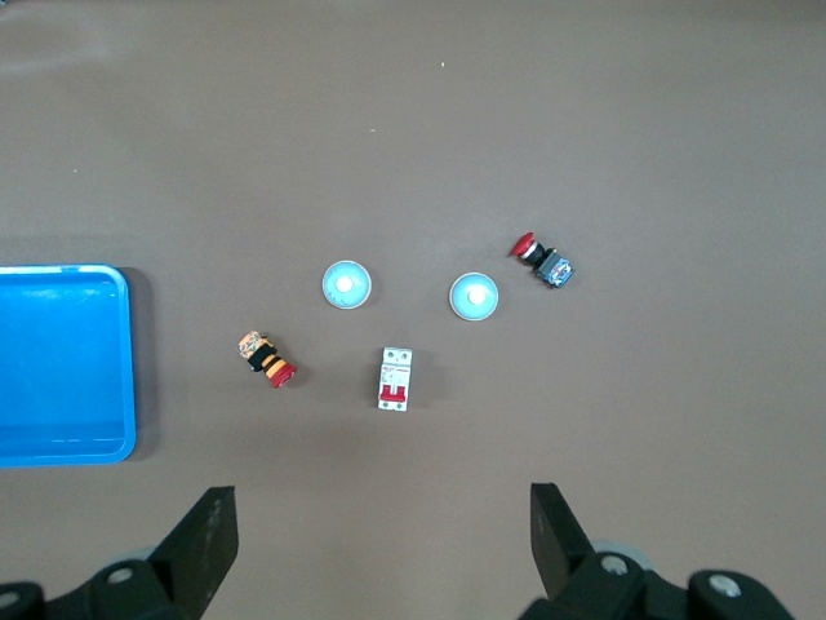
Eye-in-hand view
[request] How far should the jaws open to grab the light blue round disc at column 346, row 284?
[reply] approx. 6.2 cm
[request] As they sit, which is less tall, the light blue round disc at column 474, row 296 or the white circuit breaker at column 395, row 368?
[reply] the light blue round disc
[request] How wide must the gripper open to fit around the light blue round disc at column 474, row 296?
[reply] approx. 6.1 cm
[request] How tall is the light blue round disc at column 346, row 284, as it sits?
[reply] approx. 3.4 cm
